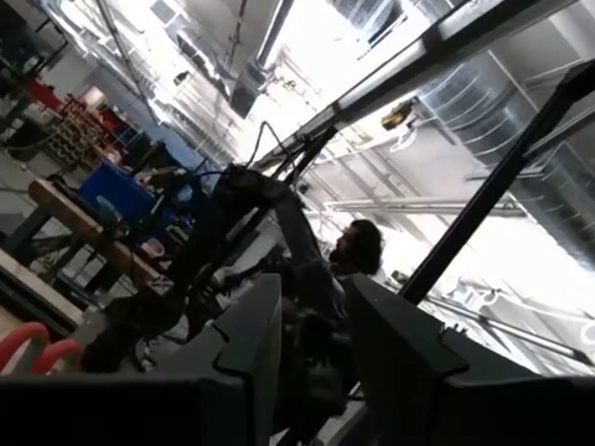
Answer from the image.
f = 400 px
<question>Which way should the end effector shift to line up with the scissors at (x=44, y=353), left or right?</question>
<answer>The answer is left.</answer>
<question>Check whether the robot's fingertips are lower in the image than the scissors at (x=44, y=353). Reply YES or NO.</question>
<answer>NO.</answer>
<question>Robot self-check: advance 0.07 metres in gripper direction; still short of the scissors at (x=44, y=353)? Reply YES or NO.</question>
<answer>YES</answer>
